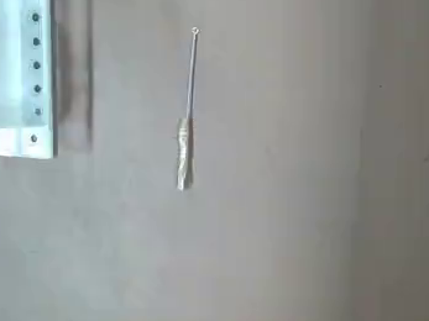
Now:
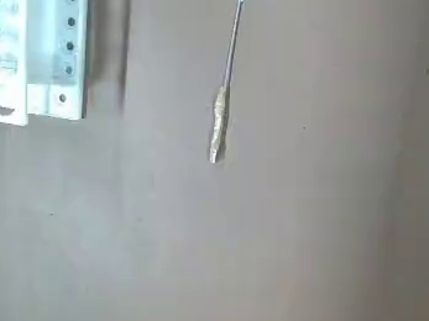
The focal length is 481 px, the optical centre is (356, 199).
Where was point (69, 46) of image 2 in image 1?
[37, 88]
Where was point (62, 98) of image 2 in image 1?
[33, 138]
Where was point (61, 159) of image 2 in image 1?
[37, 197]
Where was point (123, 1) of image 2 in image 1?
[84, 42]
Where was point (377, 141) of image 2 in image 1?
[338, 156]
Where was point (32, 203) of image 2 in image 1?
[13, 241]
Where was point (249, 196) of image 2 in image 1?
[219, 219]
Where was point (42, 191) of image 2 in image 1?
[22, 230]
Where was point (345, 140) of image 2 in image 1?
[307, 157]
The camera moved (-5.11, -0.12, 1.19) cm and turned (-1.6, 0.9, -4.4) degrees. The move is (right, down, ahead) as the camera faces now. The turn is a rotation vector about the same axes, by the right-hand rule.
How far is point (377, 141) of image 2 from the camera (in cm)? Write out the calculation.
In image 1: (338, 156)
Lens distortion: small
Corrected for the turn = (338, 156) rotated by (1.6, -0.9, 4.4) degrees = (334, 141)
Disparity in x = 334 - 377 = -43 px
Pixels from centre = 334 - 356 = -22 px
Depth = (focal length * move right - pixels from centre * move ahead) / disparity = (481 * (-5.11) - (-22) * 1.19) / (-43) = (-2457.91 - (-26.18)) / (-43) = -2431.73 / (-43) = 56.6 cm
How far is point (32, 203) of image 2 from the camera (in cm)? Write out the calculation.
In image 1: (13, 241)
Lens distortion: too large to triangulate
Depth ~ 60.7 cm
